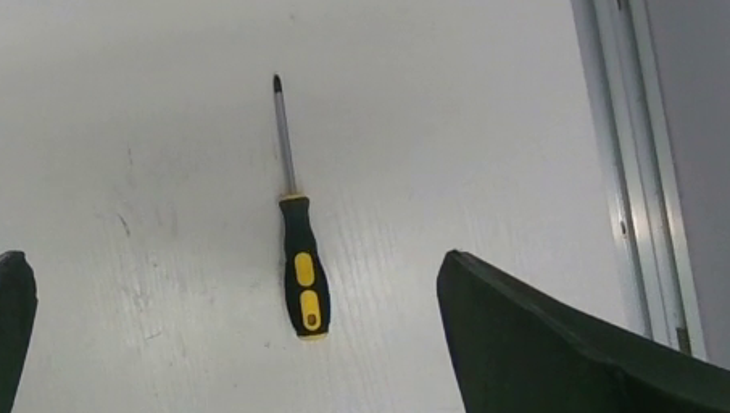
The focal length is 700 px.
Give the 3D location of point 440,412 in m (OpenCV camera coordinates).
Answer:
(0.043, 0.123, 0.436)

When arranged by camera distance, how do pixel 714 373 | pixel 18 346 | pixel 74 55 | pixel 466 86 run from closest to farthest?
pixel 714 373, pixel 18 346, pixel 74 55, pixel 466 86

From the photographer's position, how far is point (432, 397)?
43.5 cm

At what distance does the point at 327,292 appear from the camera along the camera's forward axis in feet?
1.326

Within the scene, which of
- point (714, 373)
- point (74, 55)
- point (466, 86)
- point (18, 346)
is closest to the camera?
point (714, 373)

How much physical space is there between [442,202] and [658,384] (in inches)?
13.85

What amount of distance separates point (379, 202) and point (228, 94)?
0.113m

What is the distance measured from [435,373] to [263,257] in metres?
0.125

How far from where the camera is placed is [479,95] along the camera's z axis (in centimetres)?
43.9

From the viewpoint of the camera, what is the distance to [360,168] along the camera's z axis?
0.427 m

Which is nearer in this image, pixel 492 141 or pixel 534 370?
pixel 534 370

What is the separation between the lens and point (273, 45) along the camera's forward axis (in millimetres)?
417

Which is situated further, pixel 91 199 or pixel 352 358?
pixel 352 358

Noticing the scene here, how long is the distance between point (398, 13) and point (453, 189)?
0.367ft

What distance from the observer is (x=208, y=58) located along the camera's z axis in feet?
1.346

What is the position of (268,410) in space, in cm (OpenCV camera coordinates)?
(-5.9, 12.2, 41.8)

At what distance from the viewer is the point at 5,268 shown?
0.122 metres

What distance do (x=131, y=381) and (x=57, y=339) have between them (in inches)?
2.02

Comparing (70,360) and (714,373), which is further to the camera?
(70,360)

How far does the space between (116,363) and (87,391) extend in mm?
24

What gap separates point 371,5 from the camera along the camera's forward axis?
427mm

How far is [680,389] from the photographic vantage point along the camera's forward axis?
0.272 feet

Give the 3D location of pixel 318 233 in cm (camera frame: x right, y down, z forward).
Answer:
(-3.0, 1.6, 42.3)
